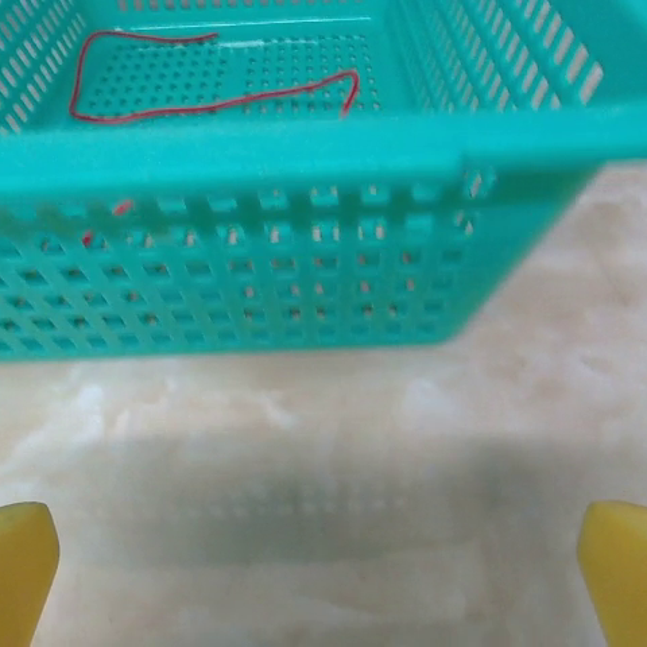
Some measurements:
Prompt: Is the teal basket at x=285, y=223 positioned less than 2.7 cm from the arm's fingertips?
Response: No.

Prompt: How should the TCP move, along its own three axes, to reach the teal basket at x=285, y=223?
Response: Left 0.7 cm / up 4.3 cm / forward 4.7 cm.

